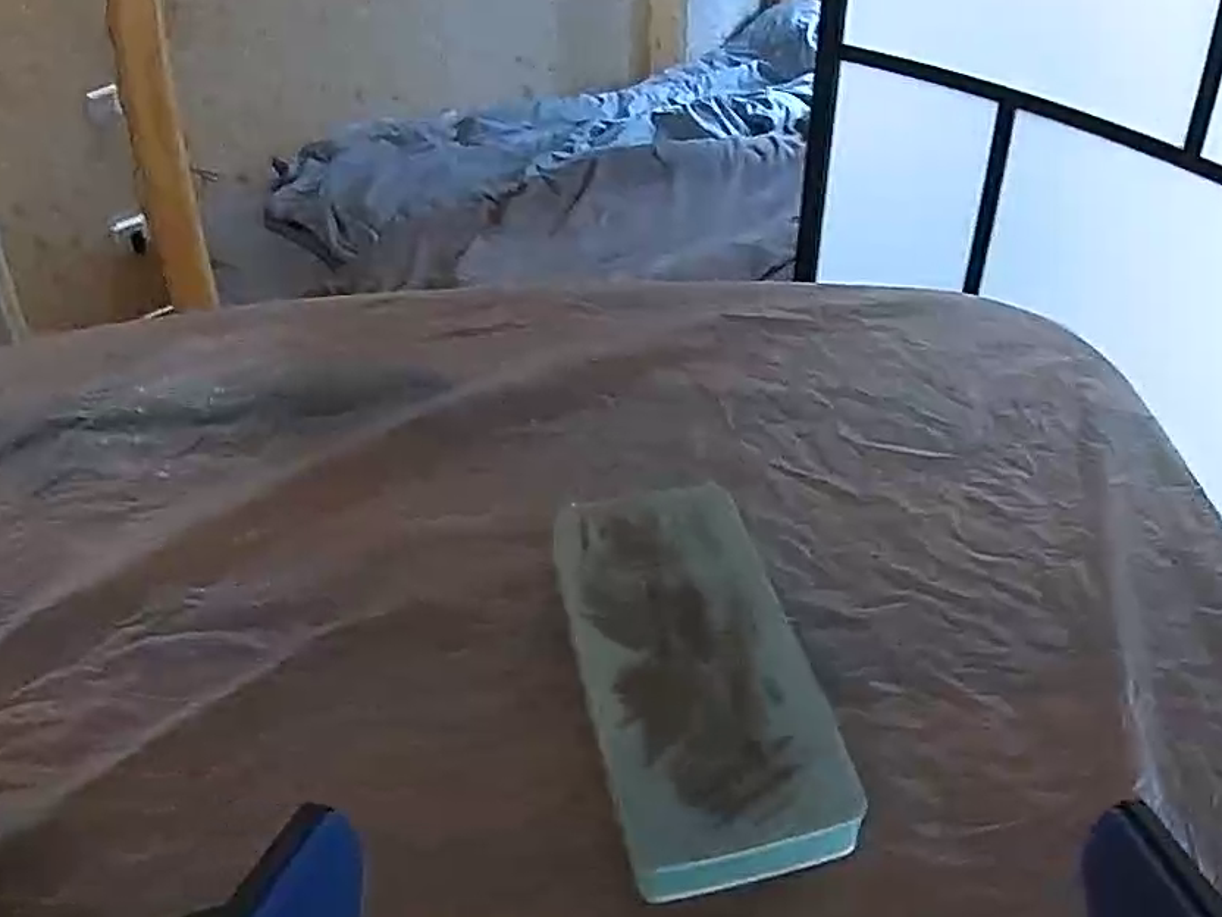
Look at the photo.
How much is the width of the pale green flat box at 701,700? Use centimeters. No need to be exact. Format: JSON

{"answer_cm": 4}

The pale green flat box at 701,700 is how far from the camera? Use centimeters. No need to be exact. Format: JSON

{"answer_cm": 16}

